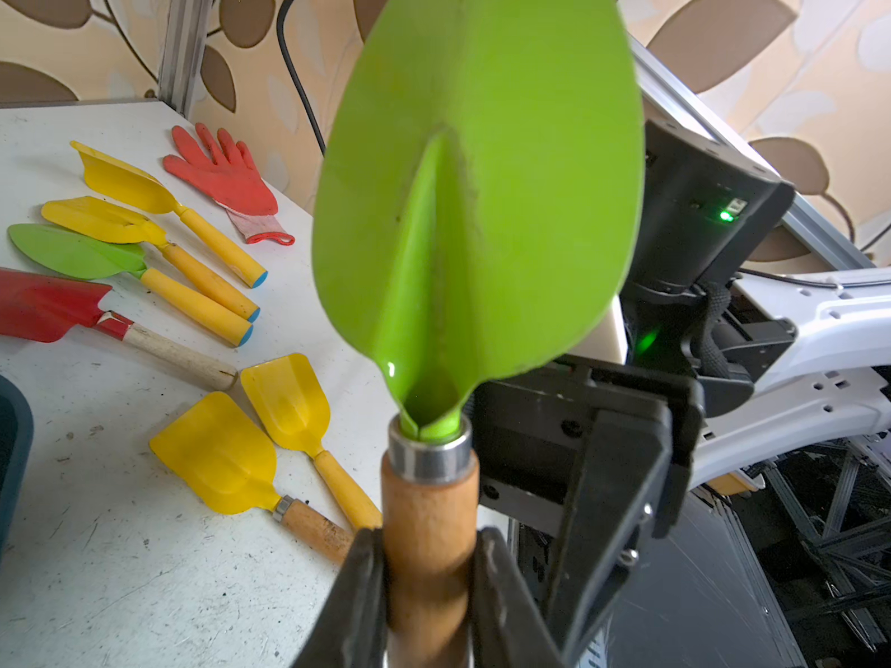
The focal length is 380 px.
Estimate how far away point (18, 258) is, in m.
0.320
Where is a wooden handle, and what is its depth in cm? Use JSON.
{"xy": [428, 533], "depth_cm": 7.7}
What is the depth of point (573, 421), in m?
0.124
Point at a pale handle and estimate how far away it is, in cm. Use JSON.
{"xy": [196, 306], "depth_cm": 36.6}
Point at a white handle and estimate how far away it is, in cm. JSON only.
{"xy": [215, 372], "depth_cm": 33.5}
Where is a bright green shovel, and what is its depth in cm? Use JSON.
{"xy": [69, 253], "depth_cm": 33.1}
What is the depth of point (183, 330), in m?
0.365
